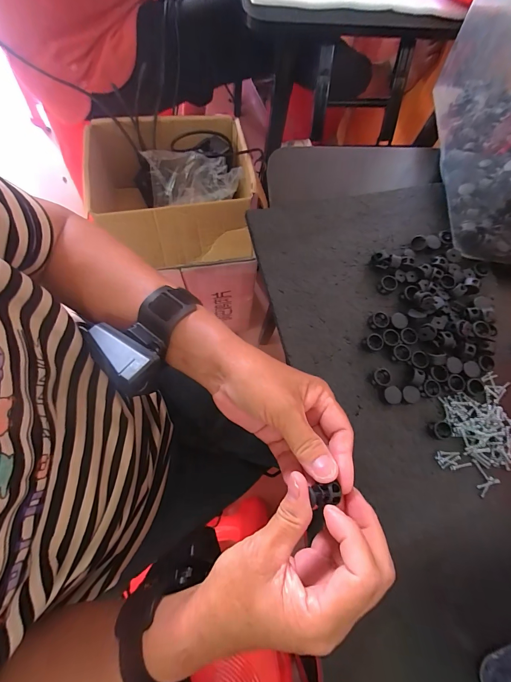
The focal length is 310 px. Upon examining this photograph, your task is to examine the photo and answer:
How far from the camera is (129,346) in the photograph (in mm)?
243

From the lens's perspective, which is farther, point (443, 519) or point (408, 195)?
point (408, 195)

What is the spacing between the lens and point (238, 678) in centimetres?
45.2

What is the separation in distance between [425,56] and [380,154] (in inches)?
26.71

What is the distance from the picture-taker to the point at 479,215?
33.5 centimetres

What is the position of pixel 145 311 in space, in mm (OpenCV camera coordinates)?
(-90, -24, 257)

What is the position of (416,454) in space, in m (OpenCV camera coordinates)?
(0.145, 0.102, 0.282)

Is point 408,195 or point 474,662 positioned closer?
point 474,662

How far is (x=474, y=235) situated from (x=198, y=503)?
1.490 ft

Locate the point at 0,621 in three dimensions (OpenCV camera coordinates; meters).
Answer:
(-0.170, 0.187, 0.210)

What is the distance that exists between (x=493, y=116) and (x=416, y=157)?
3.59 inches

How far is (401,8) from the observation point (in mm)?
470

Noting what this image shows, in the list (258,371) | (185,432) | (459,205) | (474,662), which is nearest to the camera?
(258,371)

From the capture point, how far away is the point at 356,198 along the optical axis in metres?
0.354

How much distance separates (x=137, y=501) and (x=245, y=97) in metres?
1.615

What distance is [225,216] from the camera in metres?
0.544

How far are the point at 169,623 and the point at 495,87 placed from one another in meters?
0.638

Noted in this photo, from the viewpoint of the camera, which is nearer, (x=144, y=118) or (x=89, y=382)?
(x=89, y=382)

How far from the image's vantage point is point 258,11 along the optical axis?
1.477 feet

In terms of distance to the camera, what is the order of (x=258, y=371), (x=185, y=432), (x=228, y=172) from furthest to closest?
(x=228, y=172)
(x=185, y=432)
(x=258, y=371)

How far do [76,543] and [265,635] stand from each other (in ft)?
0.575

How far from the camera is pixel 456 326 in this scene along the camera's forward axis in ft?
0.992

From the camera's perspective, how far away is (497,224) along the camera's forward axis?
332 millimetres
